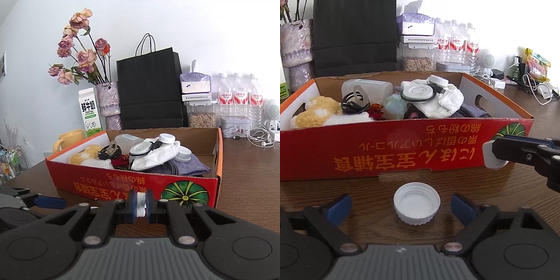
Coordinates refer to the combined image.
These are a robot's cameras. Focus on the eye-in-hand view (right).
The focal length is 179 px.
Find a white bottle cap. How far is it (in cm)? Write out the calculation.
Position in the image: (416, 210)
Opposite edges: (396, 190), (434, 215)
Size in pixels = sqrt((434 - 396)**2 + (215 - 190)**2) = 45 px
Real size ~ 4.1 cm
Distance from the camera = focal length * real size / size in pixels = 179 * 4.1 / 45 = 16.3 cm
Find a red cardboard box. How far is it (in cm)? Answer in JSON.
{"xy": [379, 154], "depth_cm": 17.5}
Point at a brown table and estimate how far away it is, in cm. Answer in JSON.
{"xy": [283, 195], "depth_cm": 16.8}
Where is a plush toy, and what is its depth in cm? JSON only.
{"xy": [317, 112], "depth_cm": 20.4}
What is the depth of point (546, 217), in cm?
14.1
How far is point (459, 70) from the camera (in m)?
0.510
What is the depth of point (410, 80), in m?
0.349
